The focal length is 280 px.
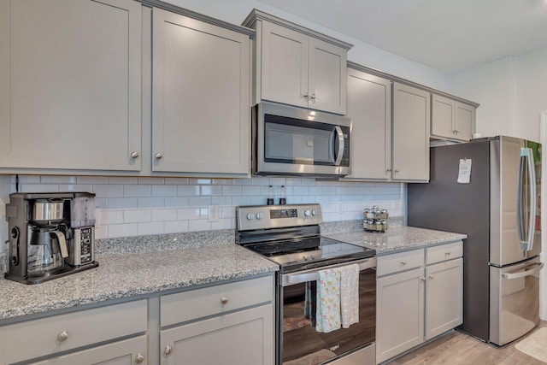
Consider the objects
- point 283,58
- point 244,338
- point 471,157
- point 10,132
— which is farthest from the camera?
point 471,157

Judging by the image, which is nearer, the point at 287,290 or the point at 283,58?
the point at 287,290

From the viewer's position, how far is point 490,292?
234 cm

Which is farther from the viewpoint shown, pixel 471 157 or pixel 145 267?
pixel 471 157

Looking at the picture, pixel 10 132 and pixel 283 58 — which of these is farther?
pixel 283 58

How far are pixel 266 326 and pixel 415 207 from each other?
7.08 ft

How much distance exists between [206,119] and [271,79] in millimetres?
504

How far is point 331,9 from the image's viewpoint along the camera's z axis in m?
2.30

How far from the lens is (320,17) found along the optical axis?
95.3 inches

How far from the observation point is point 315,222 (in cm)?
234

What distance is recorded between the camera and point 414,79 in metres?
3.21

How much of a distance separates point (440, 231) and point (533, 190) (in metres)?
0.84

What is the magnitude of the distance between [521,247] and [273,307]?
7.61 feet

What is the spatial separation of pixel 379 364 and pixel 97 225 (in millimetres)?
2115

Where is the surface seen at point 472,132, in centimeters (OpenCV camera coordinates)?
(226, -57, 321)

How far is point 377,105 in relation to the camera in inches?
93.7

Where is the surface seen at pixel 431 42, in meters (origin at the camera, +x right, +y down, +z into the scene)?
(1.55, -1.38, 2.77)

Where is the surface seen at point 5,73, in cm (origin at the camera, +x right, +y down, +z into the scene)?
(-113, -46, 118)

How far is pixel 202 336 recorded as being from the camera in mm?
1333

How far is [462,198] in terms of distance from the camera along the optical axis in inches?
99.1

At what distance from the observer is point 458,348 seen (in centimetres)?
230

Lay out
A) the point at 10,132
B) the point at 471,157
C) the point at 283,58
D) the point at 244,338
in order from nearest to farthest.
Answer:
the point at 10,132
the point at 244,338
the point at 283,58
the point at 471,157

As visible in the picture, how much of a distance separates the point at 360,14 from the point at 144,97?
190cm
